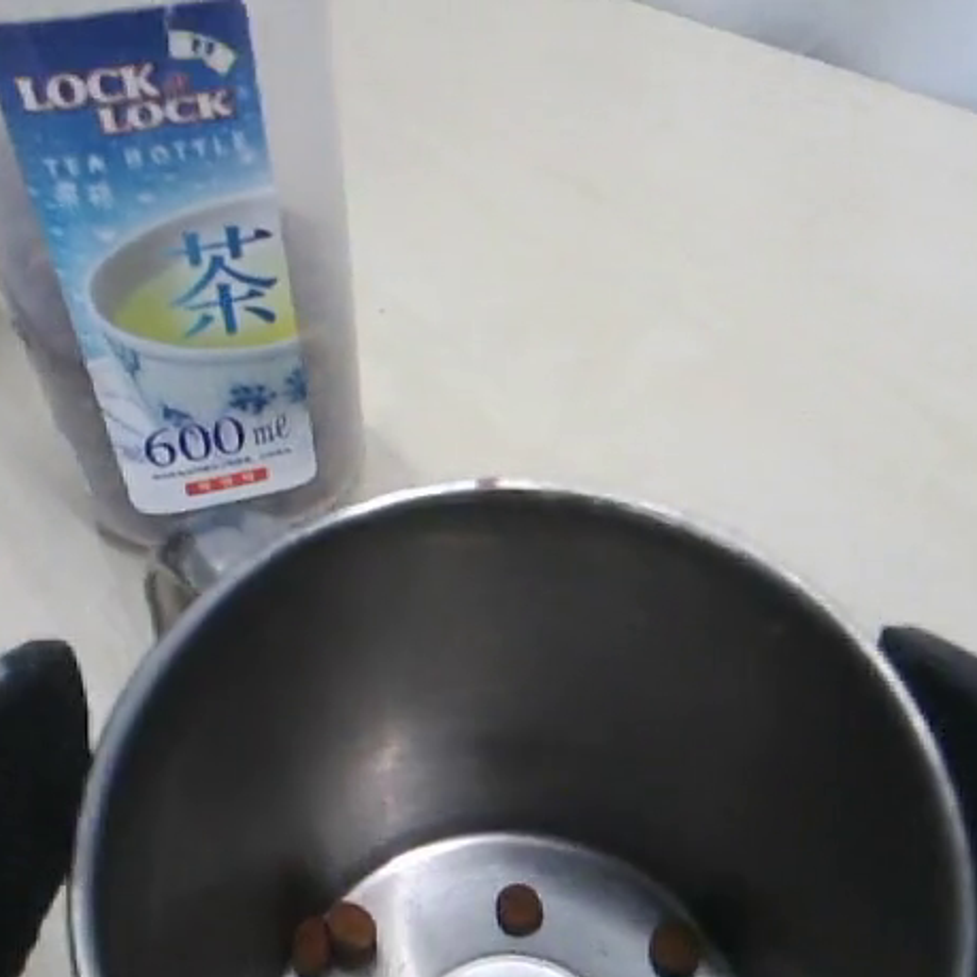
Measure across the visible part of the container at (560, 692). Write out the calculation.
Actual size: about 7.9 cm
Opposite edges: (98, 752), (937, 752)
Apparent size = 937 - 98 = 839 px
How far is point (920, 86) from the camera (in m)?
0.417
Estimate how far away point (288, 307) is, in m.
0.193
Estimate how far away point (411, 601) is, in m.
0.135
